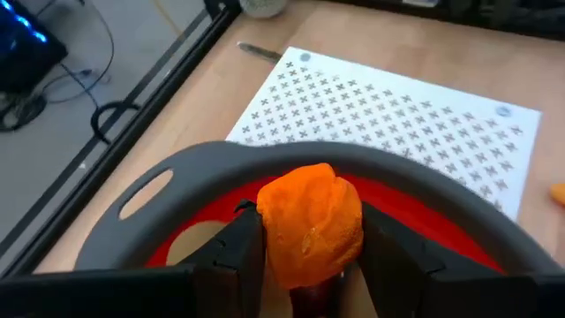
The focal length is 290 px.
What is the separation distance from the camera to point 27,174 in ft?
5.42

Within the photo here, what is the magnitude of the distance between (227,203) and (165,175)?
0.133ft

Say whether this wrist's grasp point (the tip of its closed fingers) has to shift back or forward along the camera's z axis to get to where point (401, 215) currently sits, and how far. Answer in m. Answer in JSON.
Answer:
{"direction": "forward", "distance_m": 0.029}

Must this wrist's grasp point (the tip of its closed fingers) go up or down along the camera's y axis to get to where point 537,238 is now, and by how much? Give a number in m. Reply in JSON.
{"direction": "down", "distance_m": 0.062}

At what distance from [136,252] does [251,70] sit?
1.295 feet

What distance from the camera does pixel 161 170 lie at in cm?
15.3

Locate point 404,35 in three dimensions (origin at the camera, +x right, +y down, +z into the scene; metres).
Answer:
(0.192, -0.201, 0.454)

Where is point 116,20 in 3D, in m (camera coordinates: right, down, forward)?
(-1.322, -1.104, 2.218)

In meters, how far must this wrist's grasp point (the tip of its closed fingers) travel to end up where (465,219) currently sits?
0.07

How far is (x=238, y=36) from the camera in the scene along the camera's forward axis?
520 millimetres

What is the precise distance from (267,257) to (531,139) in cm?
22.9

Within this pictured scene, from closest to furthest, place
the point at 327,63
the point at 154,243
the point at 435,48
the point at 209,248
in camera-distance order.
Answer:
the point at 209,248
the point at 154,243
the point at 327,63
the point at 435,48

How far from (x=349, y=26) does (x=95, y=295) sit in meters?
0.53

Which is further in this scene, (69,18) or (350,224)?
(69,18)

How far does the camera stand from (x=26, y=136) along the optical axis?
1793 mm

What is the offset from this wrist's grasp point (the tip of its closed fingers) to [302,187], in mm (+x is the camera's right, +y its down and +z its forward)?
(-4, -11, -16)

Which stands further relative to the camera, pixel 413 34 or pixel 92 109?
pixel 92 109

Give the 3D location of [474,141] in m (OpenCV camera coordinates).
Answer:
(0.146, -0.015, 0.217)

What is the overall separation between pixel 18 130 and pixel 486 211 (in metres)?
2.49

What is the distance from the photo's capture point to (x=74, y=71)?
6.612 feet

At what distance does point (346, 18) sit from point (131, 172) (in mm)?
434

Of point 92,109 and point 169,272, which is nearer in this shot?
point 169,272

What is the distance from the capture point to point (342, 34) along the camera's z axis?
478 mm

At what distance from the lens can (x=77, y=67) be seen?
202.5 centimetres

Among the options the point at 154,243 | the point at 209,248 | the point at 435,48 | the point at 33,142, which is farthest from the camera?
the point at 33,142

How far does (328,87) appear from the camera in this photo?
26.6 centimetres

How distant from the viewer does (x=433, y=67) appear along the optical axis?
417 millimetres
